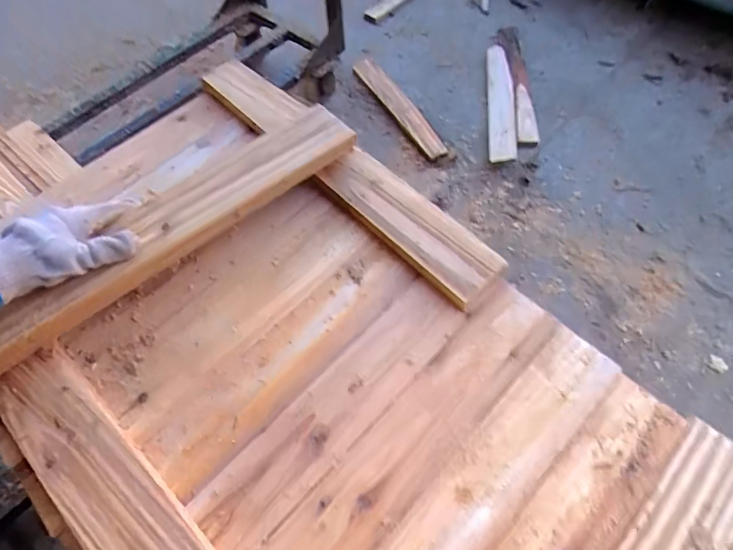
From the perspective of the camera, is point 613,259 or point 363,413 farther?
point 613,259

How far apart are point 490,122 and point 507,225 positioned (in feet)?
1.027

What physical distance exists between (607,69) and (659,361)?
875 mm

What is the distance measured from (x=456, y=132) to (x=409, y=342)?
40.45 inches

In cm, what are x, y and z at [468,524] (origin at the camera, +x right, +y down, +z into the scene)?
(8.8, 21.5, 40.9)

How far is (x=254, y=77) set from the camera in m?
0.655

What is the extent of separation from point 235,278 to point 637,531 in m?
0.453

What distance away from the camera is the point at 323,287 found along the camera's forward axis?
0.521m

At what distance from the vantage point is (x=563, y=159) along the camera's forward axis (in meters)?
1.231

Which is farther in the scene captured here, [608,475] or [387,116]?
[387,116]

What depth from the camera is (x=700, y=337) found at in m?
1.052

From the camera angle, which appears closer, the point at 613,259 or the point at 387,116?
the point at 613,259

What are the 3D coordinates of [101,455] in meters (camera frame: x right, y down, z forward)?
(-0.239, 0.162, 0.426)

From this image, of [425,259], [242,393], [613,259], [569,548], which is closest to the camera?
[569,548]

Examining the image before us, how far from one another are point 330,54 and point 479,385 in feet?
3.635

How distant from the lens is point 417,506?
41.3cm

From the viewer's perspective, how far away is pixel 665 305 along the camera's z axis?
3.570ft

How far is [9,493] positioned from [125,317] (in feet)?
2.085

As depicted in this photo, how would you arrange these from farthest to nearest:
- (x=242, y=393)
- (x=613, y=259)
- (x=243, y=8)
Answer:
1. (x=243, y=8)
2. (x=613, y=259)
3. (x=242, y=393)

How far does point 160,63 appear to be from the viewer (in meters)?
1.457

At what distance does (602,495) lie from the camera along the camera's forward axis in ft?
1.358

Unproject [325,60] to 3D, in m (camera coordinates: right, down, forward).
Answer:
(-0.114, -0.593, 1.308)

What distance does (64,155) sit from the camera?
1.154m
